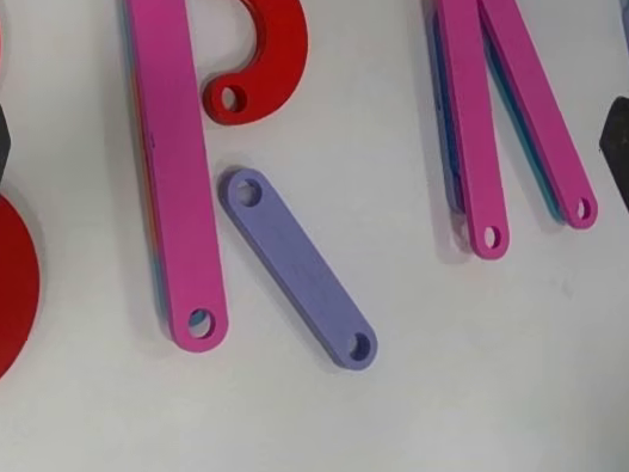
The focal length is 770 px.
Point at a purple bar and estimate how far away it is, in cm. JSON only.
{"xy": [300, 265], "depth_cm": 27.4}
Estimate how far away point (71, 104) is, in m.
0.249
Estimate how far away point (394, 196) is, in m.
0.309
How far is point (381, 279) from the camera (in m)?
0.300
